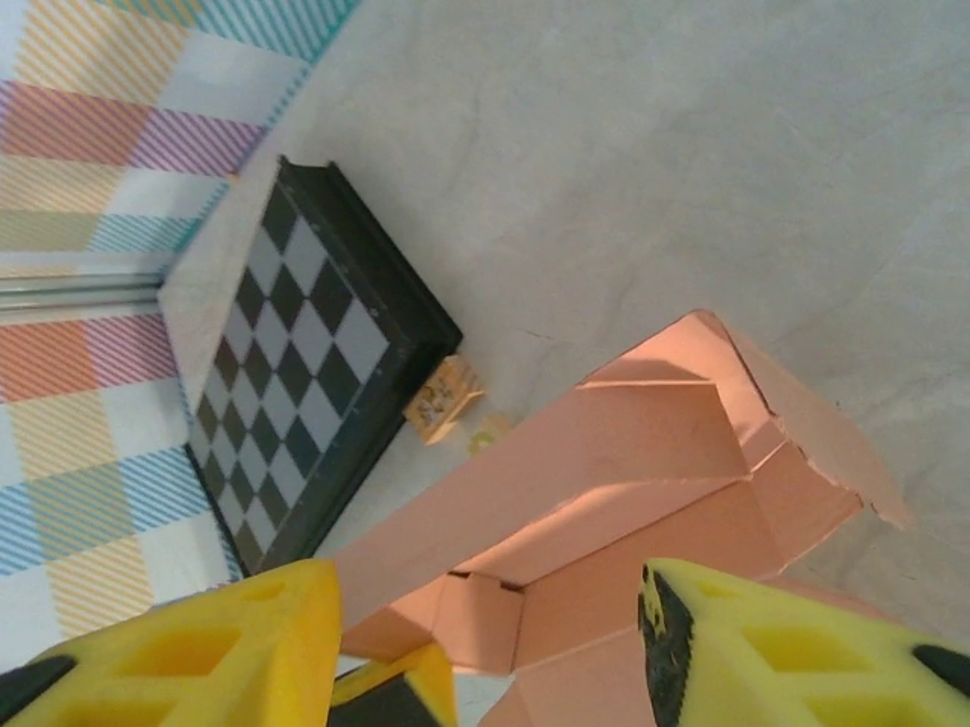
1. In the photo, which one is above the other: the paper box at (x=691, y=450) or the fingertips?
The paper box at (x=691, y=450)
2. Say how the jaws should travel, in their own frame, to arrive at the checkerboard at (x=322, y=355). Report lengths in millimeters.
Left: 110 millimeters, then down: 102 millimeters, then forward: 303 millimeters
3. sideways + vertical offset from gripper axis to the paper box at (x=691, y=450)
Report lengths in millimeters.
Right: 59 millimeters, then down: 24 millimeters
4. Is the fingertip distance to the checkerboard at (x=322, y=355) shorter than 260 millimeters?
Nope
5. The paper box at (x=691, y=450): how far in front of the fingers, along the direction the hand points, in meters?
0.074 meters
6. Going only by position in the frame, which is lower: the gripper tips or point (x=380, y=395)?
The gripper tips
